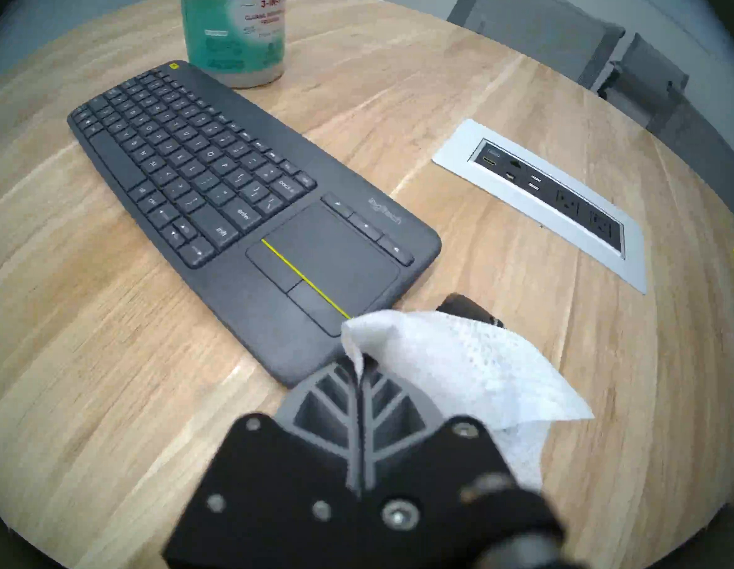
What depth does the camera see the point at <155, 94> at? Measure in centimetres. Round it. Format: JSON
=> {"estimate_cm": 24}
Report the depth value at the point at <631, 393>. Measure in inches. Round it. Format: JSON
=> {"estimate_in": 8}
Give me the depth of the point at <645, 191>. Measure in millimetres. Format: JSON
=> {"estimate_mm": 376}
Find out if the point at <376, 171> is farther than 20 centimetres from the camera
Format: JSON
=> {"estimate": true}
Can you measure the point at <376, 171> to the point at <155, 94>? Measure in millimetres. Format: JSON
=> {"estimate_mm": 218}
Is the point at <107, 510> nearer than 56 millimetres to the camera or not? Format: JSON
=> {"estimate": false}
